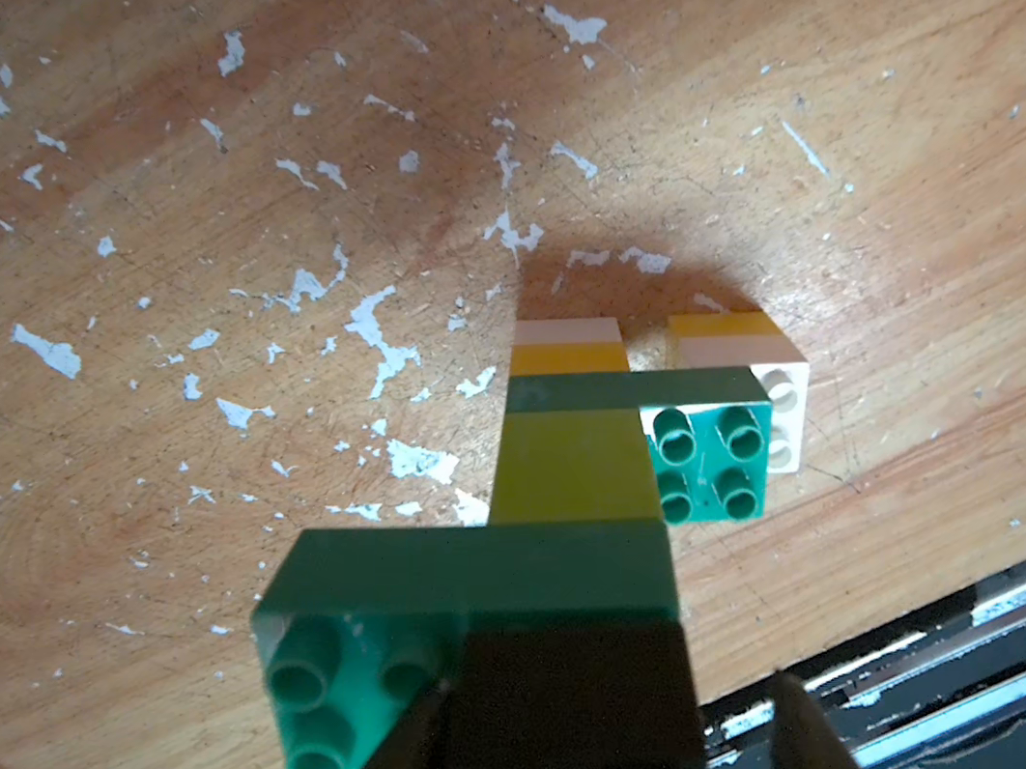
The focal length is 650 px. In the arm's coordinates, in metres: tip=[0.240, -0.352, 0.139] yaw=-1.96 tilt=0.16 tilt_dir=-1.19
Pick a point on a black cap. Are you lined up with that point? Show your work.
Black cap: pixel (571, 704)
Going straight down, the gripper lands at: (603, 713)
Gap right in the picture ≈ -0.005 m
Gap up in the picture ≈ 0.013 m
Picture right, in the arm's axes = (cos(yaw), sin(yaw)) = (cos(-1.96), sin(-1.96)) = (-0.379, -0.925)
Picture up, in the arm's axes = (-sin(yaw), cos(yaw)) = (0.925, -0.379)
Move = gap right × picture right + gap up × picture up = -0.005 × (-0.379, -0.925) + 0.013 × (0.925, -0.379) = (0.014, 0.000) m
Goal = tip + move = (0.240, -0.352) + (0.014, 0.000) = (0.254, -0.352) m
Length of the move = √(0.014² + 0.000²) = 0.014 m
Lined up (within 0.02 m)? 0.014 < 0.02, so yes
